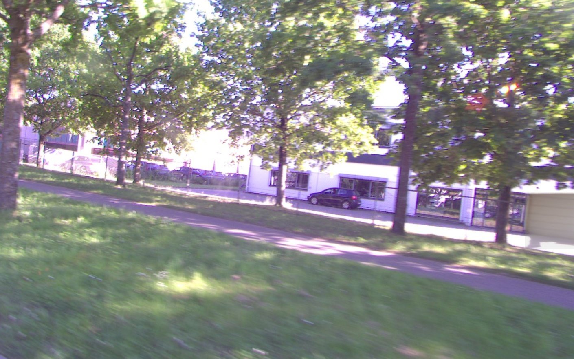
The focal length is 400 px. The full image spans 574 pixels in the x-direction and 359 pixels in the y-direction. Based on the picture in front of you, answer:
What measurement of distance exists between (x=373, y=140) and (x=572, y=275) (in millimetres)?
11161

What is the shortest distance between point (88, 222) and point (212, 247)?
2.85 meters

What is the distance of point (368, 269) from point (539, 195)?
2481cm

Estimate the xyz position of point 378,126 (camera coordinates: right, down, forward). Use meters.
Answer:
(1.54, -0.87, 6.91)

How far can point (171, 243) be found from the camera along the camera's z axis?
277 inches

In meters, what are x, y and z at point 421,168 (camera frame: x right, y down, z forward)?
(4.64, -0.35, 14.19)

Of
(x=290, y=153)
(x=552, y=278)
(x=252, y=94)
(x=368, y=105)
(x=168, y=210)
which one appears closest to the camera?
(x=368, y=105)

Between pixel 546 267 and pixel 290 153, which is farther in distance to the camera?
pixel 290 153

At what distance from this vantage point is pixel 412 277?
6399mm

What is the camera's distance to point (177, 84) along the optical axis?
812 inches

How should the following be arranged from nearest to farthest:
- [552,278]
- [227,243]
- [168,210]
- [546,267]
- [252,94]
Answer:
[227,243] → [552,278] → [546,267] → [168,210] → [252,94]

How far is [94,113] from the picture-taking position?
20817mm

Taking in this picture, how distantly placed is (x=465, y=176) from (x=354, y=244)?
9.07 m

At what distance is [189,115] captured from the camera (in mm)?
22663

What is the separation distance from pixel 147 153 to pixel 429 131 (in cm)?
1448

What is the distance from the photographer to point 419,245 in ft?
33.1

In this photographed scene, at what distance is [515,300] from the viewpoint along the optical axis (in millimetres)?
5826

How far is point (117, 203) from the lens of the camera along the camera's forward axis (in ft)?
40.9

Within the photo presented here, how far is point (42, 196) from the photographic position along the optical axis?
10968 mm

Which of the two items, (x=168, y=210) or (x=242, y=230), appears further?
(x=168, y=210)

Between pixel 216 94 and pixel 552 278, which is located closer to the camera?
pixel 552 278

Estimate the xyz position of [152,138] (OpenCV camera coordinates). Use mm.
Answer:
(-8807, -2583, 25805)

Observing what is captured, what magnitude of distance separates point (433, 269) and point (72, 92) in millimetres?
15478
